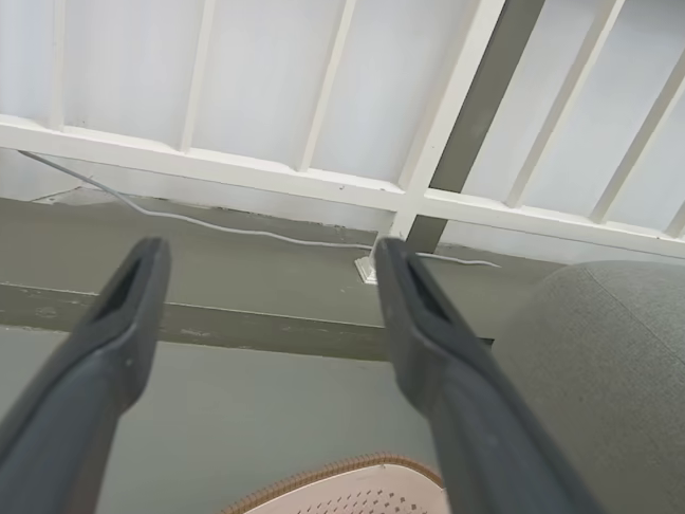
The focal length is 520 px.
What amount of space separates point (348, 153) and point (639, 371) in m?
0.690

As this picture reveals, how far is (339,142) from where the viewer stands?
1086 mm

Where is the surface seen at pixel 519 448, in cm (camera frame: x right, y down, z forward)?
(2.2, 2.4, 7.0)

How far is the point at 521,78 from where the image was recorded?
1.078 m

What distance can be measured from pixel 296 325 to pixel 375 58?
54.7 centimetres

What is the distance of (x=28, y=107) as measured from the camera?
32.01 inches

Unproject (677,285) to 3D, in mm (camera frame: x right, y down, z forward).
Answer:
(378, 31, 655)

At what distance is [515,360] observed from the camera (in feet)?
2.357

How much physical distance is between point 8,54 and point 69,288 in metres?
0.401

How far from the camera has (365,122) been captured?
3.540 ft

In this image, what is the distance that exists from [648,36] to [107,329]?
1208mm

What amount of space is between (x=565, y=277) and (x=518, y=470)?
0.676 metres

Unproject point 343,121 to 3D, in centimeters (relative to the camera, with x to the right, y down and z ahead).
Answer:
(0.1, -27.9, 106.2)

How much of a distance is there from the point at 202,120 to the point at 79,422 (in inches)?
38.82

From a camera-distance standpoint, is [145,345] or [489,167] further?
[489,167]

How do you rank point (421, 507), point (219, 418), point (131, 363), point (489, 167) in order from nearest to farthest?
point (131, 363) < point (421, 507) < point (219, 418) < point (489, 167)

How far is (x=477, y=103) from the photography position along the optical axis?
103.9 cm

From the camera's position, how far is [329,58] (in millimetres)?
742

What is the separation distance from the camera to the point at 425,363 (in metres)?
0.084

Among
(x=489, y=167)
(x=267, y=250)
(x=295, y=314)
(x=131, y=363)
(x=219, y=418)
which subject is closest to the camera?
(x=131, y=363)

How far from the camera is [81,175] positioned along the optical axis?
2.925 ft

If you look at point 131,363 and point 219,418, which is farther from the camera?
point 219,418

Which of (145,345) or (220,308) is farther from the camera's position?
(220,308)
